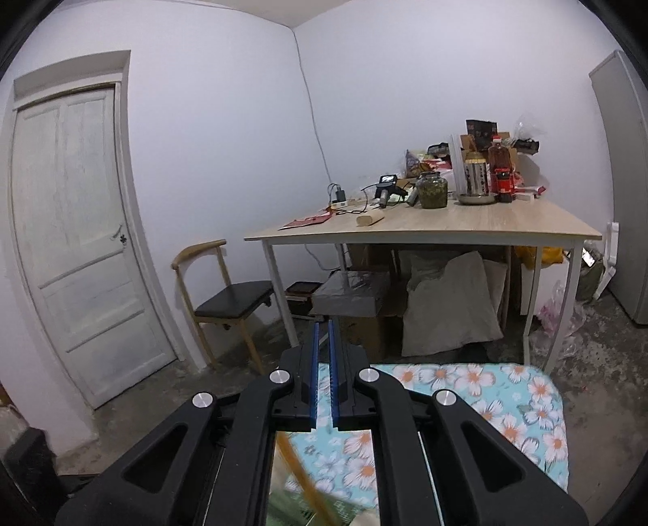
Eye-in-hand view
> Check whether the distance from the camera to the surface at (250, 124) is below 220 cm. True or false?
True
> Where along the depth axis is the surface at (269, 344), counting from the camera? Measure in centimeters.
152.8
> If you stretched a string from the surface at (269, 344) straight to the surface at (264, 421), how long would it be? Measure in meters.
1.566
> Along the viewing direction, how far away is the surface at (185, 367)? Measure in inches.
53.2
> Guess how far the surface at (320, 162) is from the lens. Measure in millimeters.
2170
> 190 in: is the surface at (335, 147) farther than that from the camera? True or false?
False
